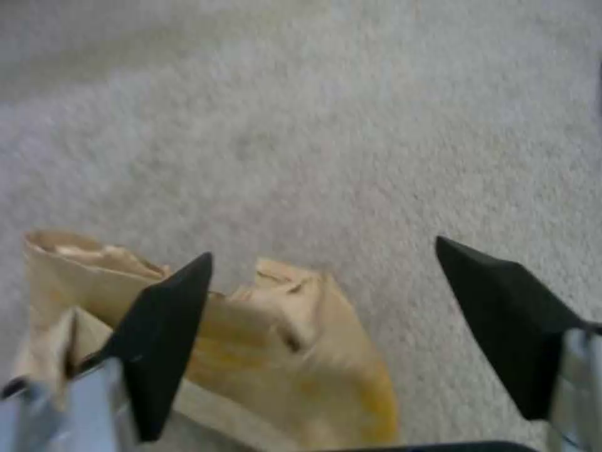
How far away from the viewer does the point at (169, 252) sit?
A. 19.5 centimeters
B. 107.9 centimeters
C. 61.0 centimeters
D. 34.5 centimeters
A
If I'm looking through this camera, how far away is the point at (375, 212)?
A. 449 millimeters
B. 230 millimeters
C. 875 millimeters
B
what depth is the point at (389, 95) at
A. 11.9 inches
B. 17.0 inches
A
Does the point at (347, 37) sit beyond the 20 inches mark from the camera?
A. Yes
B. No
B
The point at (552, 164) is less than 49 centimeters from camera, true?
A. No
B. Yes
B
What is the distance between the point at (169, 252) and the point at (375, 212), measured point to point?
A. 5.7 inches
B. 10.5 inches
A
